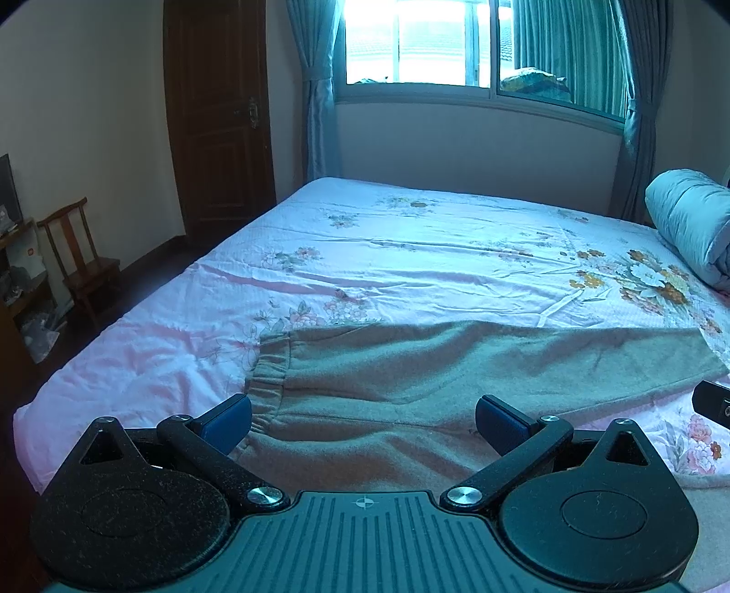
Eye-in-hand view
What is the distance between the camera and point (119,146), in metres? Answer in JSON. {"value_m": 1.51}
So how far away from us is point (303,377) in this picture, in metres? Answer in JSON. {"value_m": 0.42}
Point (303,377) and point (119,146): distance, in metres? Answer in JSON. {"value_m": 2.13}
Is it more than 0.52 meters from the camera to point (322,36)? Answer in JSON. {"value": true}
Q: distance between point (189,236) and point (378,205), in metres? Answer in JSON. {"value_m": 1.78}
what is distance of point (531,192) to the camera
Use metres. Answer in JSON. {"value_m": 1.53}
